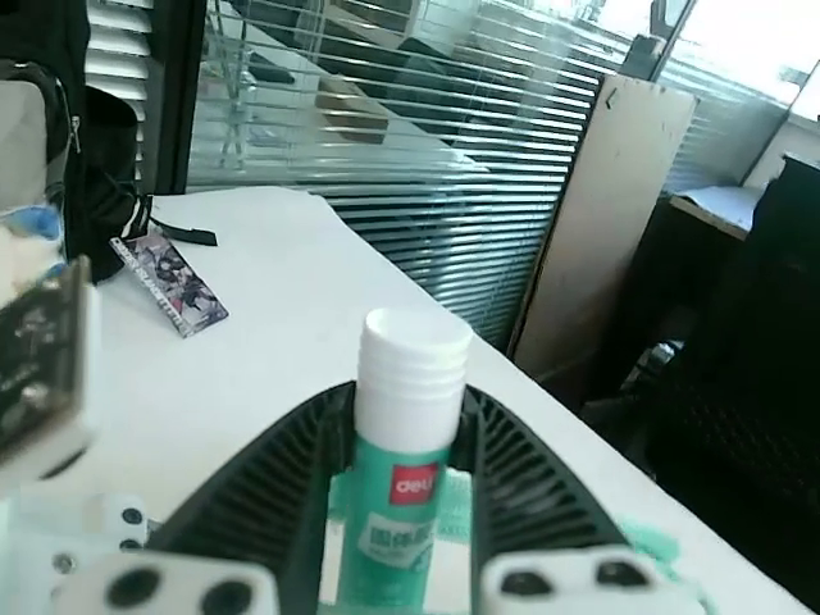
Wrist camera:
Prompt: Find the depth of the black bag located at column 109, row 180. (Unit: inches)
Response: Its depth is about 17.1 in.

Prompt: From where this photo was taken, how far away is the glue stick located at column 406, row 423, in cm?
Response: Somewhere near 12.1 cm.

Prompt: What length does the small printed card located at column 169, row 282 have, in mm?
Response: close to 92 mm

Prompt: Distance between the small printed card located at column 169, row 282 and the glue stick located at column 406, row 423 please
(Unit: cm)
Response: Straight line: 41.4 cm.

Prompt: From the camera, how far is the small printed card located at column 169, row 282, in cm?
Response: I'd say 47.8 cm.

